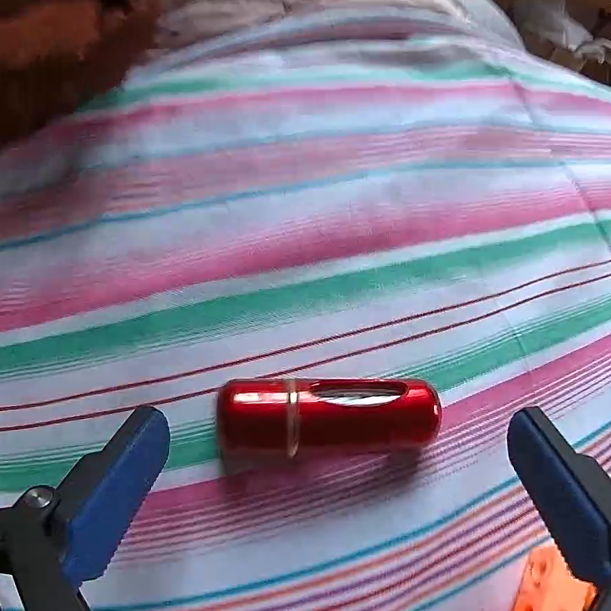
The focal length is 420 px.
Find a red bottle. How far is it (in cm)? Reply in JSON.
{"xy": [283, 417], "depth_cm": 11.8}
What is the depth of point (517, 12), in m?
0.646
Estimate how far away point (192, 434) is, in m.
0.131
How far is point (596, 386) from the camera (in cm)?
16.7
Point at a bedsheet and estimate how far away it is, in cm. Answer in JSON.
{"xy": [374, 191], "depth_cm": 19.1}
